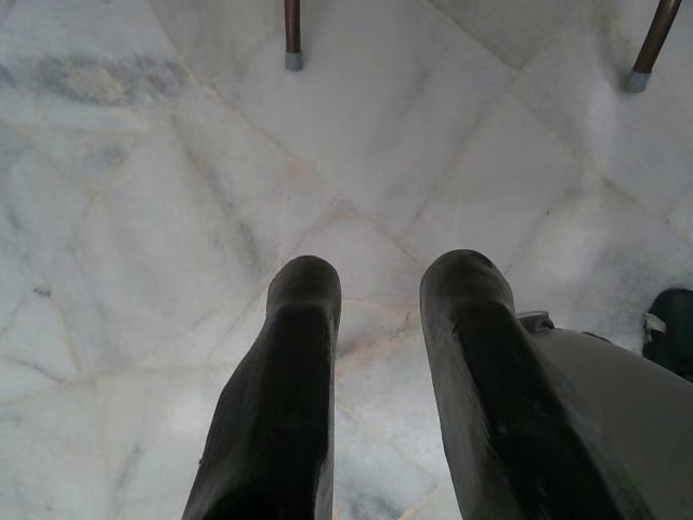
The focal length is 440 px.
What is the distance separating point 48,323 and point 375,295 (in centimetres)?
51.9

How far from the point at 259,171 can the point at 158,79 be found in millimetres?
214

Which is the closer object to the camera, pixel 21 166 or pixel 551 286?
pixel 551 286

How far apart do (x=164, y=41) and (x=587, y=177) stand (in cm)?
63.8

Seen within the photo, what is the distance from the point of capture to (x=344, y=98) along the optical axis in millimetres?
632

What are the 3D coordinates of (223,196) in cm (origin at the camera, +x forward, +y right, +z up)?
(65.8, -18.3, 9.2)

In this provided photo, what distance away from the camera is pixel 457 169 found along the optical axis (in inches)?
23.96

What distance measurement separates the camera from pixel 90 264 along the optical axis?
0.692 metres

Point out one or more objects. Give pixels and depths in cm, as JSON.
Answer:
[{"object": "marble floor", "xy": [162, 216], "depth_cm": 67.2}]

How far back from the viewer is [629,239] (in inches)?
22.80

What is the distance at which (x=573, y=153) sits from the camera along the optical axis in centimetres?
58.8

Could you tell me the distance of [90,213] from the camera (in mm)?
689

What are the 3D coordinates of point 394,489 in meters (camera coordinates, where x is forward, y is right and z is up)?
(0.638, 0.066, -0.328)

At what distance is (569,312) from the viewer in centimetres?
59.2

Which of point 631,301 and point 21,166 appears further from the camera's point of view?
point 21,166

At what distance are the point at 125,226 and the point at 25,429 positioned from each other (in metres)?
0.369

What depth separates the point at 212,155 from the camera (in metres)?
0.660
